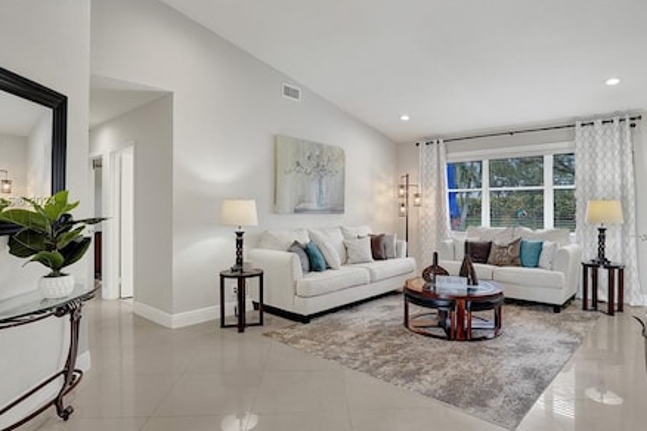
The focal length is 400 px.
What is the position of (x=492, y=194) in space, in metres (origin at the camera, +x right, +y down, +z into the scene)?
(2.76, -0.36, 6.43)

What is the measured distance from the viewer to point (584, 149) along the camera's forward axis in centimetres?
531

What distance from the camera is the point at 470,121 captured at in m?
6.01

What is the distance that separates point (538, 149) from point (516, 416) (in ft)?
15.2

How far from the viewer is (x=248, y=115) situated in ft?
16.0

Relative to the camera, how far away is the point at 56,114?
106 inches

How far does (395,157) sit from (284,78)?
2.97 metres

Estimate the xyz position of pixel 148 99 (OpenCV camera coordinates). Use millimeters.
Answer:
(-1894, -1270, 4430)

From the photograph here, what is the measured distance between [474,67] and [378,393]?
3.51 metres

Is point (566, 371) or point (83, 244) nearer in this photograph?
point (83, 244)

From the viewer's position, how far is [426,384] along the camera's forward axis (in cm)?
275

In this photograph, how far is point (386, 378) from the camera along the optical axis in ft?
9.42

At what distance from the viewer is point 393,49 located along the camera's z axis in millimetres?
4240

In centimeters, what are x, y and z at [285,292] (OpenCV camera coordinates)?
(-39, 81, 432)

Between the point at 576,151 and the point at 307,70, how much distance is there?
381 cm

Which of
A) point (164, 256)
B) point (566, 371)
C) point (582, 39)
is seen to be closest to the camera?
point (566, 371)

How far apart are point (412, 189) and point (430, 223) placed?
731 millimetres

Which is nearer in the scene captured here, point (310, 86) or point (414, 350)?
point (414, 350)

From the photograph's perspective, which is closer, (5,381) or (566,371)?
(5,381)

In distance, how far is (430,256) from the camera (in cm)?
682

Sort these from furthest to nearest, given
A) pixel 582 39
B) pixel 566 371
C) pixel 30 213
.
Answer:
pixel 582 39 → pixel 566 371 → pixel 30 213

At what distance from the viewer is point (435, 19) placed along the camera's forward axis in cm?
360

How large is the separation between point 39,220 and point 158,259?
7.36ft
